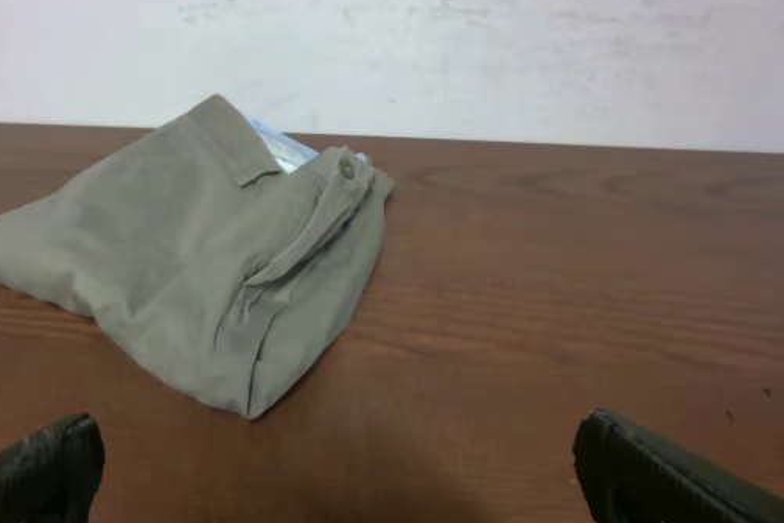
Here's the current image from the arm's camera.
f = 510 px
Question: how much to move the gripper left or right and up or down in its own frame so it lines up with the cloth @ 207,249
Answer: left 9.2cm and down 7.6cm

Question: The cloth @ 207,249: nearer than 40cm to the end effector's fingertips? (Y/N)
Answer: Y

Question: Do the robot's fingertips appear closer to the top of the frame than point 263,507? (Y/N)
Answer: Y

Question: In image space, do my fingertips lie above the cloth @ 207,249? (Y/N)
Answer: N

